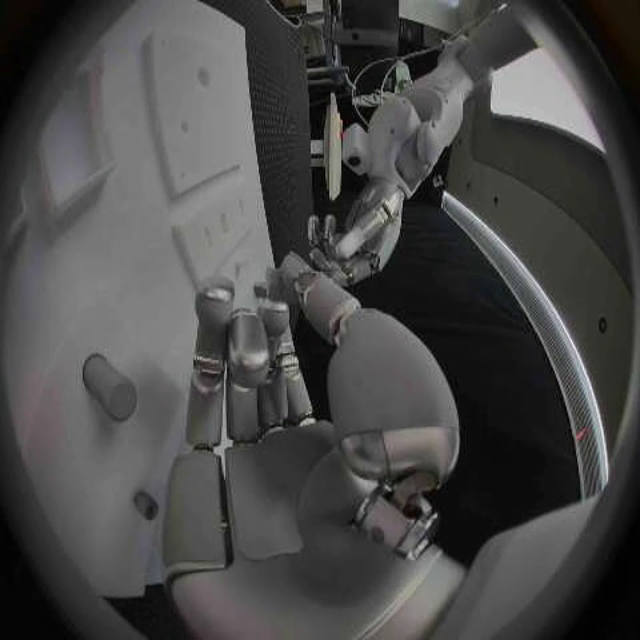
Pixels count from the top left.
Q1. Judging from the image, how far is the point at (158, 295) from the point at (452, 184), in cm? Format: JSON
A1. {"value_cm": 263.0}

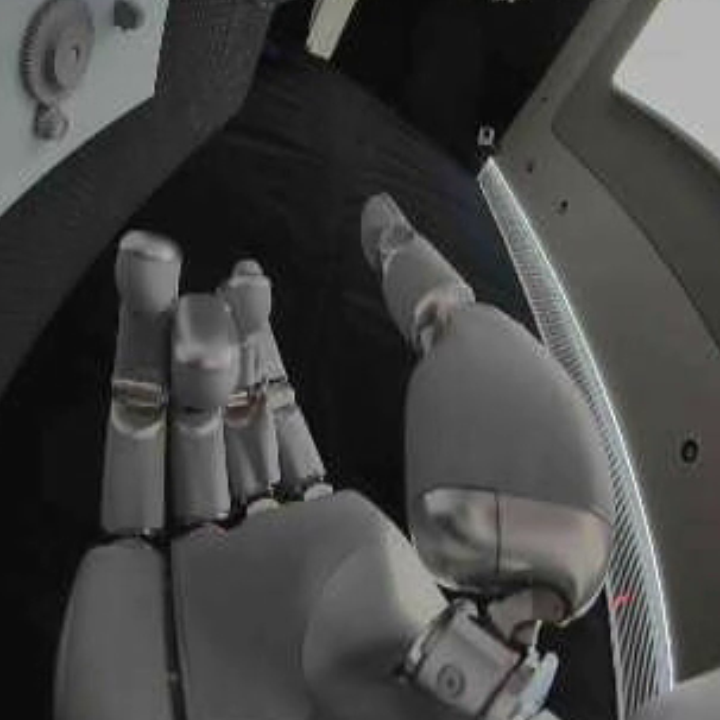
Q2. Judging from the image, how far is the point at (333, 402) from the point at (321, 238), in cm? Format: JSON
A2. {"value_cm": 46.7}

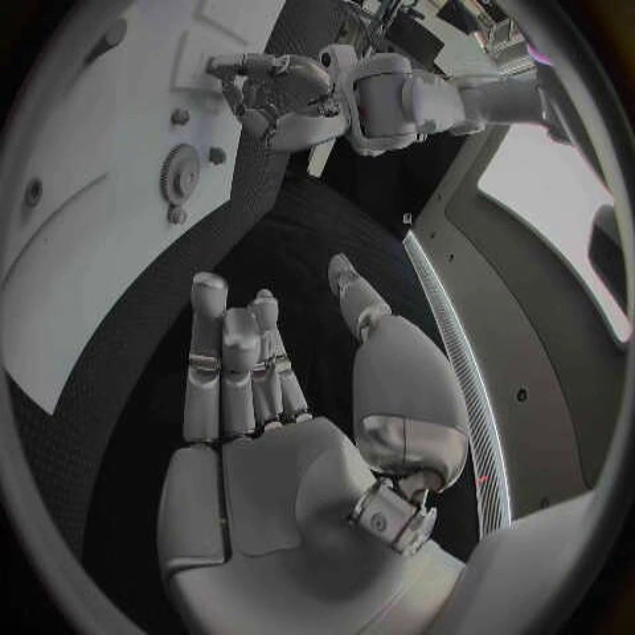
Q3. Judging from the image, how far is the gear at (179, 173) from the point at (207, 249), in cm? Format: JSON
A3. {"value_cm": 18.2}

